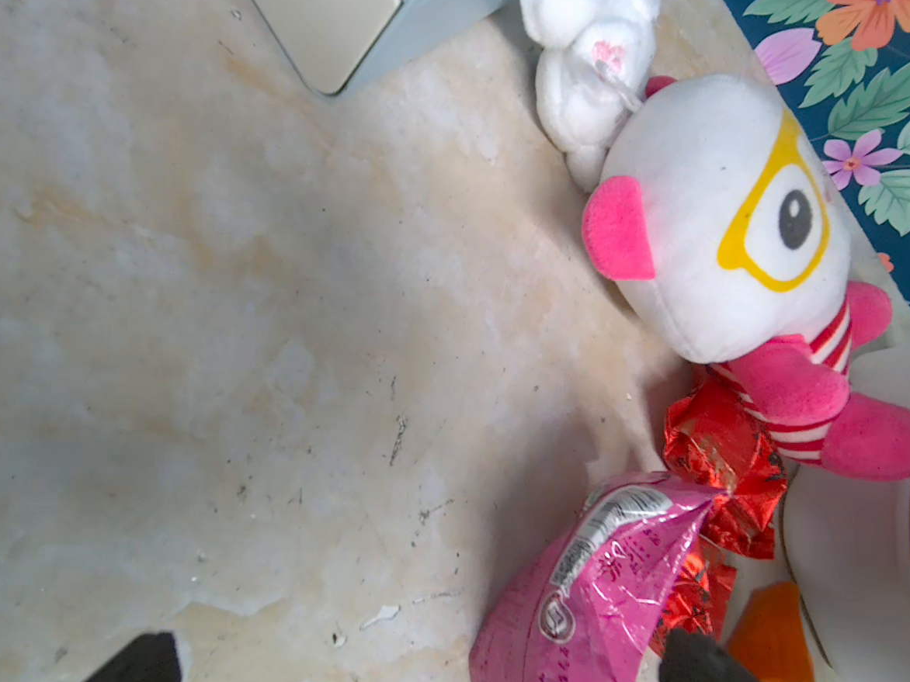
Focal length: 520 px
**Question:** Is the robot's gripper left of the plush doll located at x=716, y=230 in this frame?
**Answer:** Yes.

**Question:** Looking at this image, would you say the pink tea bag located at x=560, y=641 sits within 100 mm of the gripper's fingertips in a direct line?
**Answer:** Yes.

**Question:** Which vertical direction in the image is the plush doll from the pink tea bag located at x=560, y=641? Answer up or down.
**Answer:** Up.

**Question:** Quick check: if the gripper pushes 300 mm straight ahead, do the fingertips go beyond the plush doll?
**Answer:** Yes.

